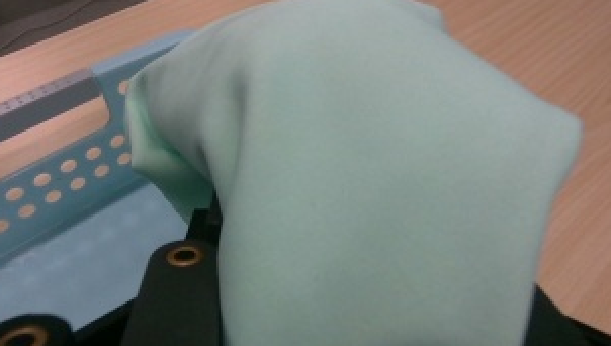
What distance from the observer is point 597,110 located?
0.350 meters

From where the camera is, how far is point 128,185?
0.270 meters

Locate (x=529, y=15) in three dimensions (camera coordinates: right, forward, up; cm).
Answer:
(21.2, 42.9, 15.1)

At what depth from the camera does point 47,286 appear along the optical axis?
0.228m

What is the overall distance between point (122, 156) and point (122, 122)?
2.4 centimetres

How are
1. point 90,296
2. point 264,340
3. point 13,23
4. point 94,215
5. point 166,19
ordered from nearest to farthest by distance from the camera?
point 264,340 → point 90,296 → point 94,215 → point 166,19 → point 13,23

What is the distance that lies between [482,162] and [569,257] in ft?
0.804

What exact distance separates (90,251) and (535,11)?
17.33 inches

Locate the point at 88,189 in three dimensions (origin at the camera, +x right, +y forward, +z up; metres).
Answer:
(-0.129, 0.251, -0.010)

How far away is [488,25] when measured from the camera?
413 mm

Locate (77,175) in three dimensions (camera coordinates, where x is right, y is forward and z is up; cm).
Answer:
(-13.0, 24.1, -0.1)

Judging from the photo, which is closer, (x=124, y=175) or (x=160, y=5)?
(x=124, y=175)

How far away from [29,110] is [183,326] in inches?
7.48

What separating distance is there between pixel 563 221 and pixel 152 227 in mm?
250

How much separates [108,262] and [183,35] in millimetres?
135

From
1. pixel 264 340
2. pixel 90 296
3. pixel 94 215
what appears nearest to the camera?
pixel 264 340

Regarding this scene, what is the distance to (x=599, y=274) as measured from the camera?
0.865 ft

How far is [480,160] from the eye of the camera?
0.065 meters

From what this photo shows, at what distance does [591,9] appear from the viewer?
0.442 m

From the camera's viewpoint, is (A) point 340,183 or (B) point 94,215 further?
(B) point 94,215

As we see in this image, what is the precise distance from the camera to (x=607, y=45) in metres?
0.405

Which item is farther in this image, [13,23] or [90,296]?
[13,23]

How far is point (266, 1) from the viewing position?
41.6cm
